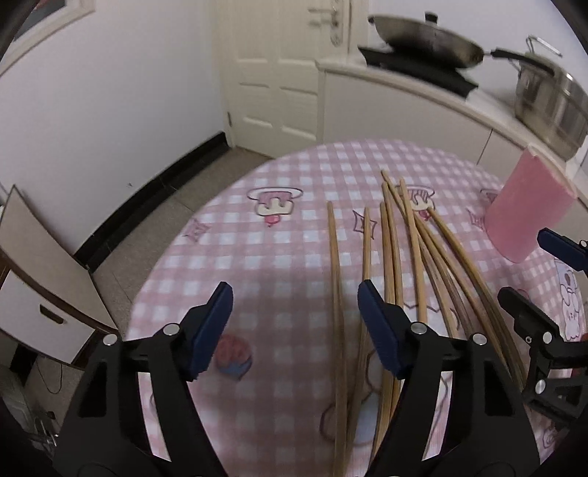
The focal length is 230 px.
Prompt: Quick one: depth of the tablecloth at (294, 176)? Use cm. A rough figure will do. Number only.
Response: 24

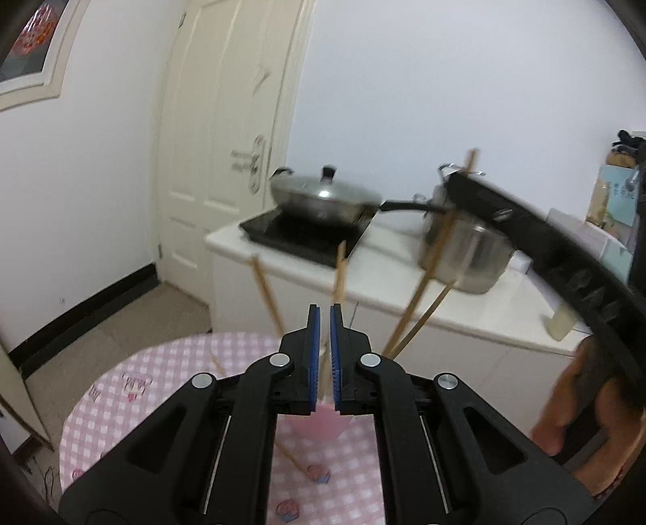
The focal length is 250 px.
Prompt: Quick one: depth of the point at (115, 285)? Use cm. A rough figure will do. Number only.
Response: 118

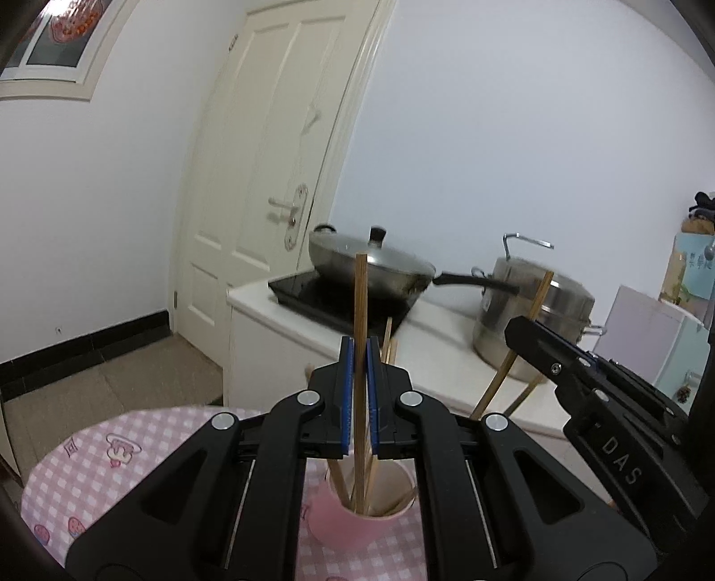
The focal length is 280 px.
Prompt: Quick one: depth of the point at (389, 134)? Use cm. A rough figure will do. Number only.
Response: 85

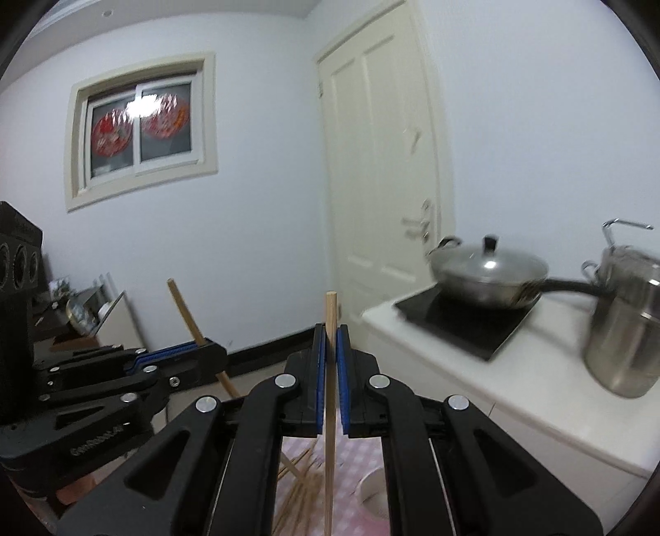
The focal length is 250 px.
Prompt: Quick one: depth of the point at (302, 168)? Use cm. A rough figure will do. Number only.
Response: 154

